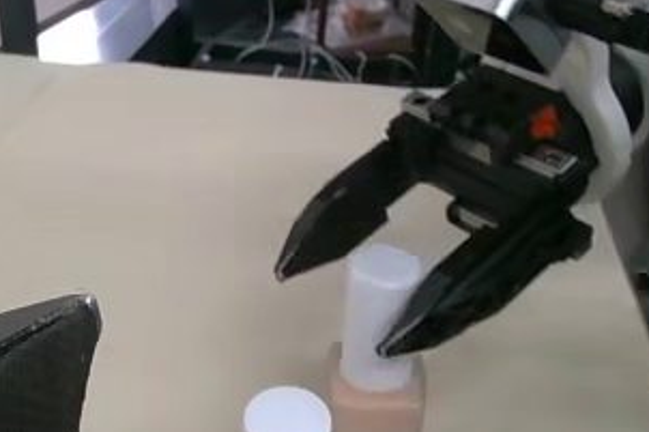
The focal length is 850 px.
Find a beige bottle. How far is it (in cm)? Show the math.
Location: (377, 394)
Opposite edges: (329, 386), (424, 386)
Apparent size = 424 - 329 = 95 px
True size: about 3.3 cm
Distance = focal length * true size / apparent size = 850 * 3.3 / 95 = 29.5 cm
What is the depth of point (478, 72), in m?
0.31
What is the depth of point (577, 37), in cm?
26.4
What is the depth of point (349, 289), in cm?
27.5
